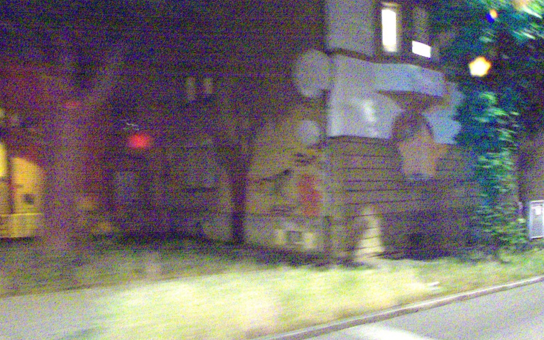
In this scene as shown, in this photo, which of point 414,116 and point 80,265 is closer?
point 80,265

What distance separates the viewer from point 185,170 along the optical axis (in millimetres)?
17808

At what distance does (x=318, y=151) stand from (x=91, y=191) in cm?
1209

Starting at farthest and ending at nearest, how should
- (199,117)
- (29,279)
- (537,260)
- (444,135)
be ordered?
(199,117) → (444,135) → (537,260) → (29,279)

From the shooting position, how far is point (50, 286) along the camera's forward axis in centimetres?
713

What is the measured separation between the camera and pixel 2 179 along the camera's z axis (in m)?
19.6

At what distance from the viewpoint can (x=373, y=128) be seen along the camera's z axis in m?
11.3

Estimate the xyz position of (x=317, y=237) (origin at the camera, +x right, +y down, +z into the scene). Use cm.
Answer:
(118, 166, 1123)

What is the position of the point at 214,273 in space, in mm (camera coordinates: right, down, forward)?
(-1078, 1899, 8437)

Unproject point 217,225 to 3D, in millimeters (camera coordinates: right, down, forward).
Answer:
(-1901, 1887, 15643)

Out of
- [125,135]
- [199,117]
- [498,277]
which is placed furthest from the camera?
[125,135]

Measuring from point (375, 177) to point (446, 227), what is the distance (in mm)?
3374

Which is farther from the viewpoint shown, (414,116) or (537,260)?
(414,116)

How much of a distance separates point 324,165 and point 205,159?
21.2 feet

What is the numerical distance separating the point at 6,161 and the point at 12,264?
13201mm

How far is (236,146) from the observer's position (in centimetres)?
1466

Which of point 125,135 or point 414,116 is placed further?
point 125,135

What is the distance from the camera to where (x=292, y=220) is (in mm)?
12083

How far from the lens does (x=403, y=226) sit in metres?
11.7

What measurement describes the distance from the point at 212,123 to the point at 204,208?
3028mm

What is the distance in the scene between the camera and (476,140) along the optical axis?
10095mm

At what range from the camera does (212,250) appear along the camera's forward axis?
449 inches

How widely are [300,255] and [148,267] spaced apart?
356 cm
